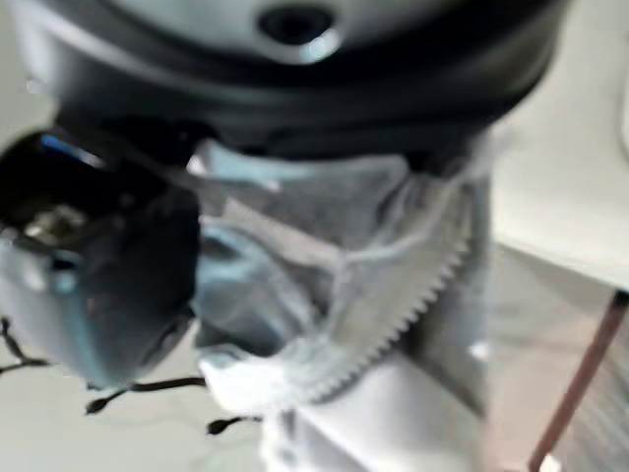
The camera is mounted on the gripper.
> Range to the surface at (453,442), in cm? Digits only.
9.5
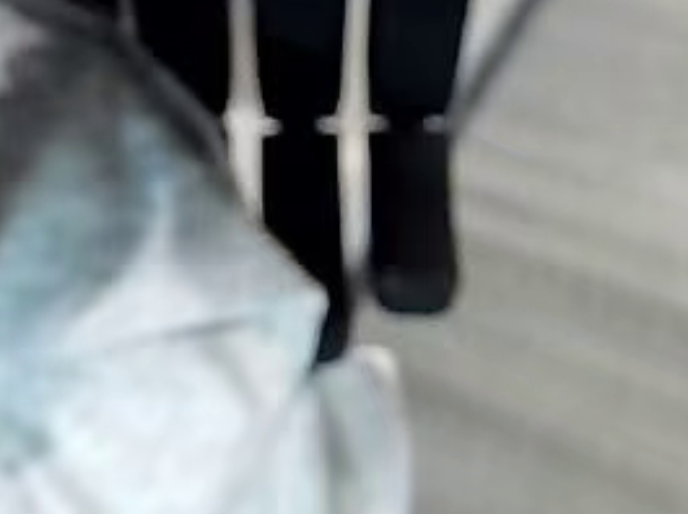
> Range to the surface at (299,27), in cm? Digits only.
10.4
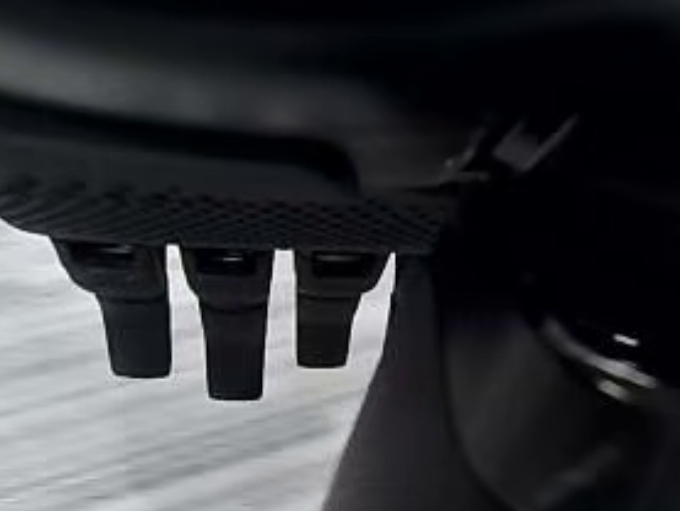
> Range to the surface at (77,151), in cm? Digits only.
6.3
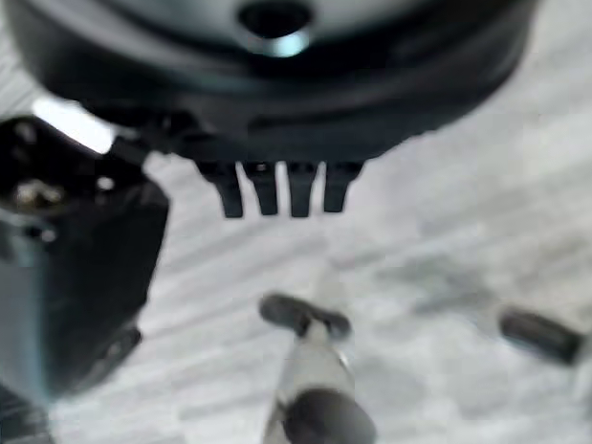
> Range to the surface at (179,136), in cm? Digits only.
6.3
